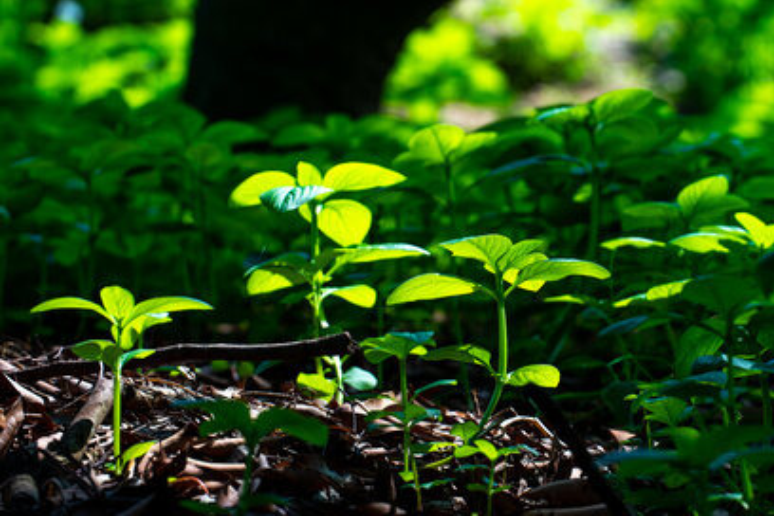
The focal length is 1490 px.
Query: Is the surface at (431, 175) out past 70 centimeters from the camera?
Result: Yes
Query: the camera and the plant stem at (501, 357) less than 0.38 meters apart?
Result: No
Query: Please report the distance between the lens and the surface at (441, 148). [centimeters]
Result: Roughly 97.9 centimeters from the viewpoint.
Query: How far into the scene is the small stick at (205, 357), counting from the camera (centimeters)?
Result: That's 83.5 centimeters.
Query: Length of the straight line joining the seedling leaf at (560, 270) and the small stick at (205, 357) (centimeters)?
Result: My estimate is 21.1 centimeters.
